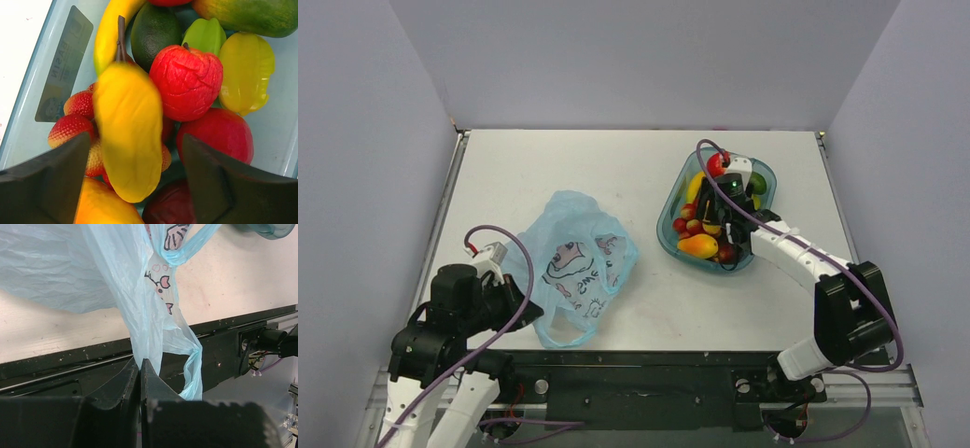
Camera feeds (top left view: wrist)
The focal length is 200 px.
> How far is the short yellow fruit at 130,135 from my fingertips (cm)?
0.8
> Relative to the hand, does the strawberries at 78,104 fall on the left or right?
left
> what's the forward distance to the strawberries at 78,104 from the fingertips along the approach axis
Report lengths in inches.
1.8
